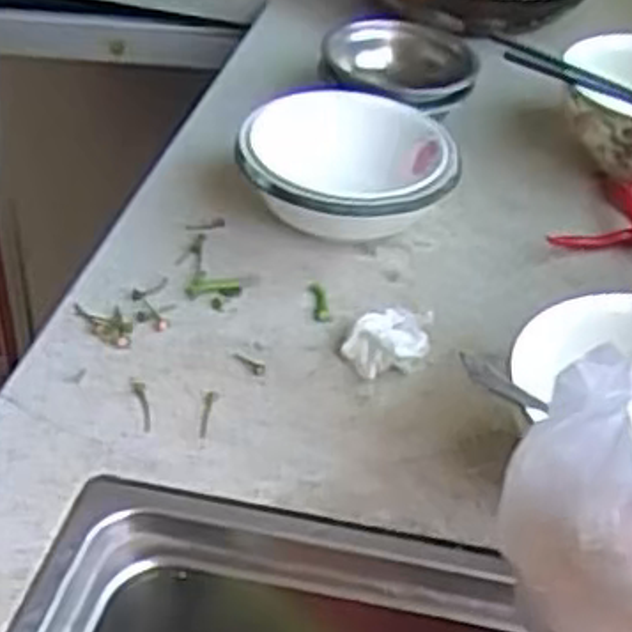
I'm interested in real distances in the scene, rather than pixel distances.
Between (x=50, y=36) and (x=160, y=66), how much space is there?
0.457 feet

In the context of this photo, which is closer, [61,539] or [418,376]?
[61,539]

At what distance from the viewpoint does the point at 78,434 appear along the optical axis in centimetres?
69.5

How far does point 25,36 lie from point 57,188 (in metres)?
0.242

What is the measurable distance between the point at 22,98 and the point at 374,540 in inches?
39.66

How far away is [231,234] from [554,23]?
1.597ft

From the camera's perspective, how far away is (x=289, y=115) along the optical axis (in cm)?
90.4

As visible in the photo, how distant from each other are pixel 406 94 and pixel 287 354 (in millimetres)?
313

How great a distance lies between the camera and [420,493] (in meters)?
0.662

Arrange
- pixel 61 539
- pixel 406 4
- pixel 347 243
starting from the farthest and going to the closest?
1. pixel 406 4
2. pixel 347 243
3. pixel 61 539

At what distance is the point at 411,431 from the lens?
70.5 centimetres

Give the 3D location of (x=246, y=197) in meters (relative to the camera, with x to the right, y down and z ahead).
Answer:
(-0.055, -0.095, 0.875)

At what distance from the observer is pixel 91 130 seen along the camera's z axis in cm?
147.5

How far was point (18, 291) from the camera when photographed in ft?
5.603

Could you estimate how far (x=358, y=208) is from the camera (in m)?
0.802

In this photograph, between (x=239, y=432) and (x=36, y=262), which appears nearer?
(x=239, y=432)

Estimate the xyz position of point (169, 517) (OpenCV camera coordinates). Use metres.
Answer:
(-0.087, 0.120, 0.651)

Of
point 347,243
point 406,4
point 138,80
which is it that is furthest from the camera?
point 138,80

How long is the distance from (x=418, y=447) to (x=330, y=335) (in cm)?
12.4

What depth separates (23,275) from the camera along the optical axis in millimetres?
1683

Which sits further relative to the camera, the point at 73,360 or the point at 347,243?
the point at 347,243

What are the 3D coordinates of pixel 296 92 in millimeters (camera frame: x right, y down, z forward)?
(-16, -185, 910)

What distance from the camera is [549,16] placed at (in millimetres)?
1127
